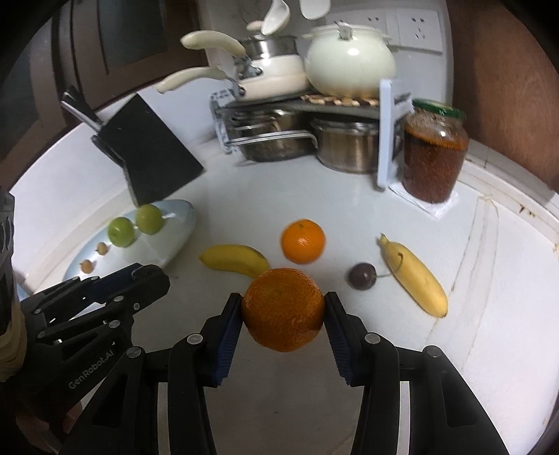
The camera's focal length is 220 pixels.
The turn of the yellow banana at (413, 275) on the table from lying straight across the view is 68°.
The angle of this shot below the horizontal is 40°.
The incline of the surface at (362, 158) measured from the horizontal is 88°.
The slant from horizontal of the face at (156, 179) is 88°.
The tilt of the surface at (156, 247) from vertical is 88°.
